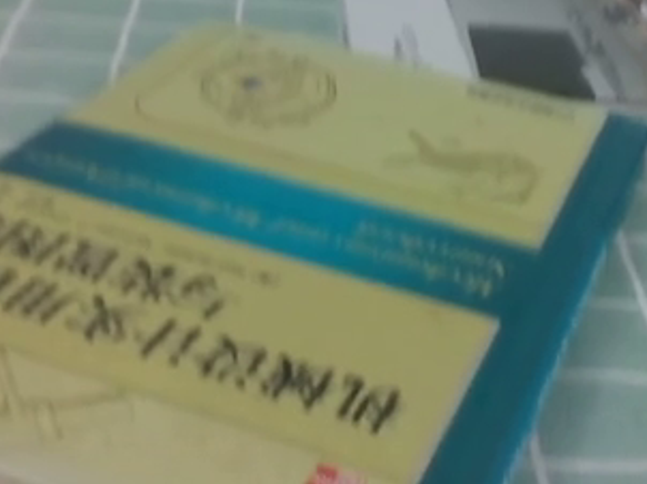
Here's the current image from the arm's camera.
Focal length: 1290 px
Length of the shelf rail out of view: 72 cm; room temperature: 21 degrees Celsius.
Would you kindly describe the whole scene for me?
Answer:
A yellow book with teal bands lies on a pale green surface marked with white grid lines. Its cover has large dark Chinese characters and faint line drawings, and it appears upside down from this viewpoint. Some white and dark items are partly visible in the background at the top right.
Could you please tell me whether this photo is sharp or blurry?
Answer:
The photo is quite blurry, so fine details and small text are hard to read.
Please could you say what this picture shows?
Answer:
It shows a close-up of a yellow and teal book with Chinese writing on its cover, lying on a green gridded surface.
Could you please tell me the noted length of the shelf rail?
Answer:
The shelf rail's noted length is 72 cm.
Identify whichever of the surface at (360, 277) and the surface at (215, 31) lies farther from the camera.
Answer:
The surface at (215, 31).
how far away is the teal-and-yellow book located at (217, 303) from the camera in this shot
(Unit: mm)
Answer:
About 373 mm.
